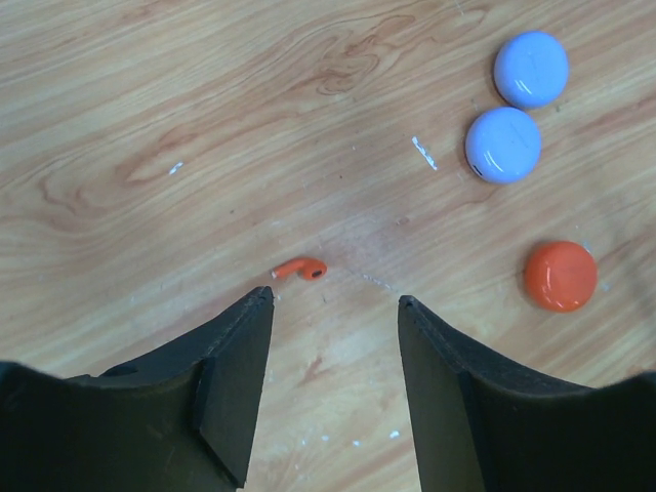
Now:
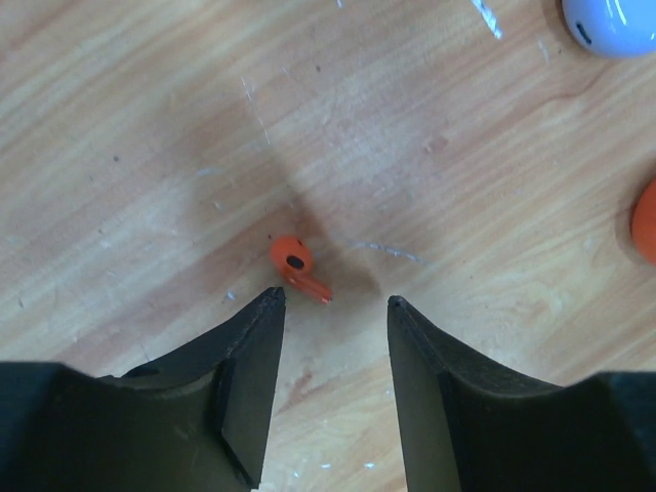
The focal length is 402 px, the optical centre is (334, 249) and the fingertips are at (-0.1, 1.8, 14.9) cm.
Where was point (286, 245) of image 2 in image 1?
[314, 269]
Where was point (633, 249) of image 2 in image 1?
[530, 298]
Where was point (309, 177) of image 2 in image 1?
[331, 232]
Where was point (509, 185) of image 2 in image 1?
[446, 248]
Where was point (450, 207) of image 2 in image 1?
[411, 257]
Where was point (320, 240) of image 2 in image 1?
[335, 269]
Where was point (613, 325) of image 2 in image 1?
[526, 351]
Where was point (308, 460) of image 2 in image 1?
[313, 430]
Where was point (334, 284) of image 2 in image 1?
[341, 297]
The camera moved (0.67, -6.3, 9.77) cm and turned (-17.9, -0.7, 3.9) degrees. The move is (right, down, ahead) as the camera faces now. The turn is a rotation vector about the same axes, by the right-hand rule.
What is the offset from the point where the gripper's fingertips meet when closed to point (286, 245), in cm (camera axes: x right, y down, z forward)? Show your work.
Same point in image 1: (314, 269)
Lens distortion: small
Without the rotation = (314, 269) rotated by (17.9, 0.7, -3.9) degrees = (315, 142)
Shift in y = 142 - 245 = -103 px
Pixels from centre = 142 - 249 = -107 px
Depth = (focal length * move down - pixels from centre * move ahead) / shift = (402 * (-6.3) - (-107) * 9.77) / (-103) = (-2532.6 - (-1045.39)) / (-103) = -1487.21 / (-103) = 14.4 cm
Right of the camera = (x - centre x) * depth / focal length = (286 - 334) * 14.4 / 402 = -1.7 cm
Down from the camera = (y - centre y) * depth / focal length = (245 - 249) * 14.4 / 402 = -0.1 cm
Offset = (right, down, depth) - fingertips = (-1.7, -0.1, 14.4) - (-0.1, 1.8, 14.9) = (-1.6, -1.9, -0.5) cm
Is that point where the fingertips would close? maybe
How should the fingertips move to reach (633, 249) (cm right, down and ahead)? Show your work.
Same point in image 1: (530, 298)
Lens distortion: small
Without the rotation = (530, 298) rotated by (17.9, 0.7, -3.9) degrees = (538, 157)
Shift in x = 538 - 633 = -95 px
Pixels from centre = 538 - 334 = 204 px
Depth = (focal length * move right - pixels from centre * move ahead) / shift = (402 * 0.67 - 204 * 9.77) / (-95) = (269.34 - 1993.08) / (-95) = -1723.74 / (-95) = 18.1 cm
Right of the camera ~ 13.7 cm
Down from the camera ~ 0.0 cm
Offset = (right, down, depth) - fingertips = (13.7, 0.0, 18.1) - (-0.1, 1.8, 14.9) = (13.8, -1.8, 3.2) cm
Is that point where the fingertips would close? no
